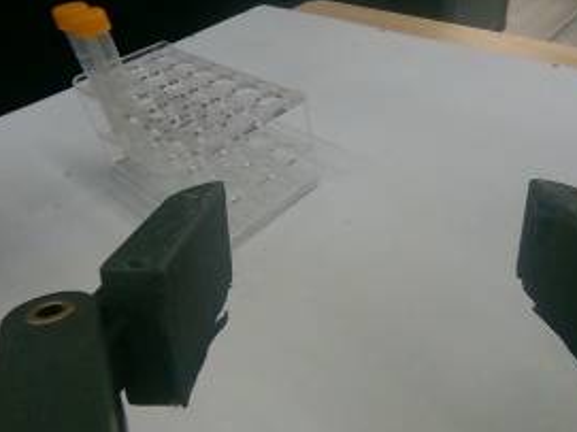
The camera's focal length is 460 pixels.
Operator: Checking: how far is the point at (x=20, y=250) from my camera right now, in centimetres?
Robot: 32.8 cm.
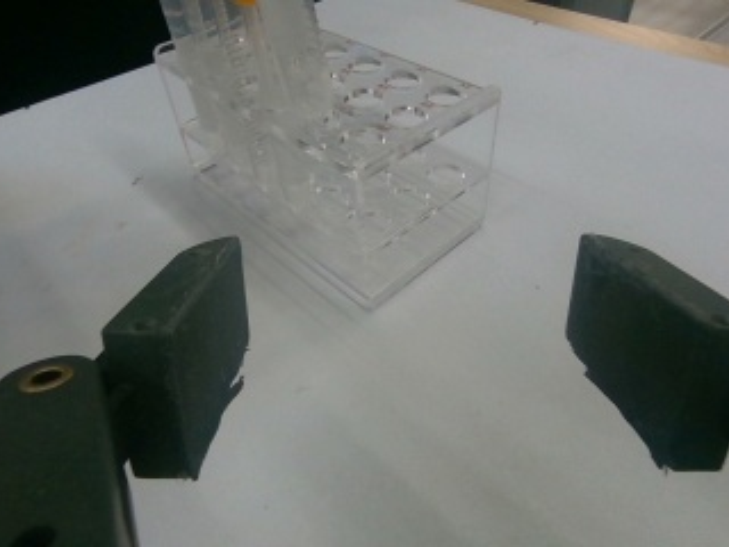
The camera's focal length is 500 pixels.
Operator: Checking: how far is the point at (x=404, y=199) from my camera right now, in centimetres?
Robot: 23.0 cm.
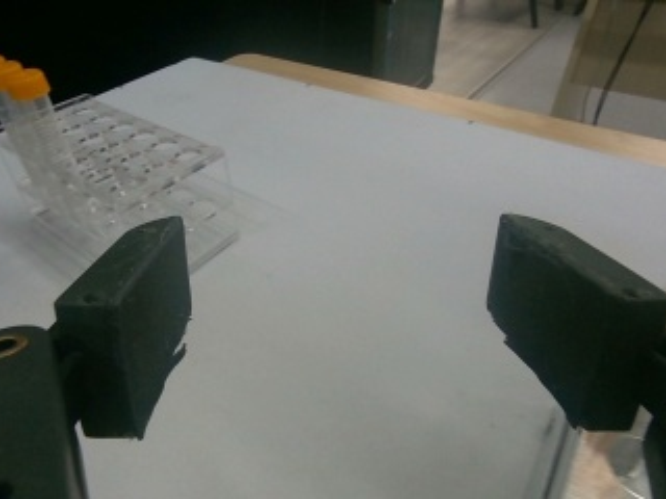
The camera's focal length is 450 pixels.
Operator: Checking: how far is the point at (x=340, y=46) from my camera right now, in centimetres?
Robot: 149.7 cm.
